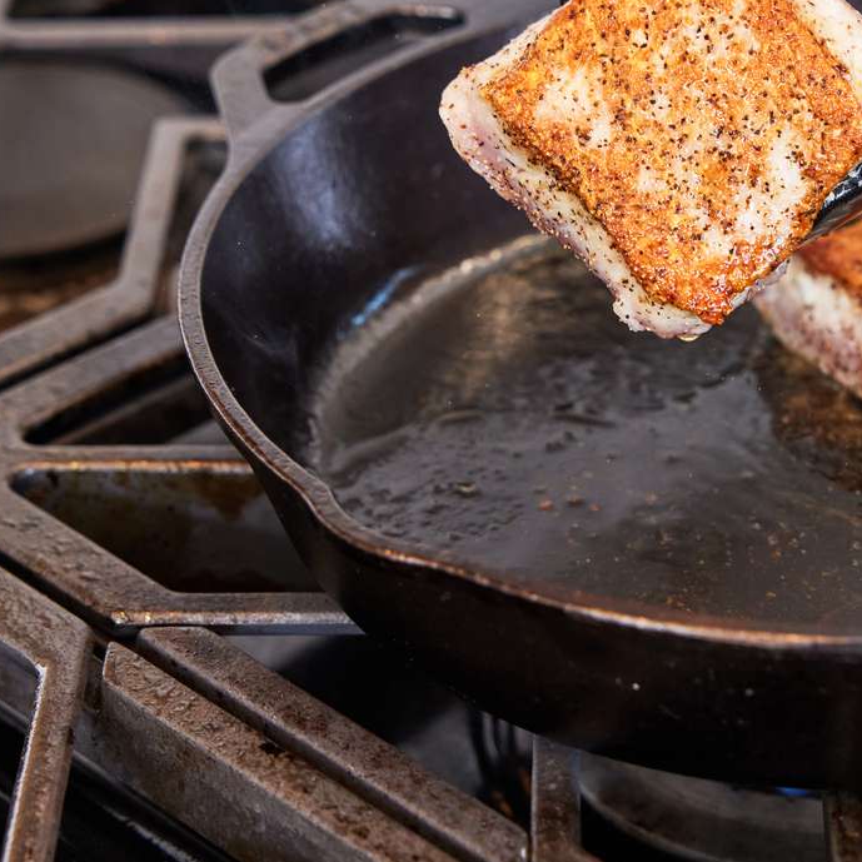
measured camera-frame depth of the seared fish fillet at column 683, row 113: 22.6in
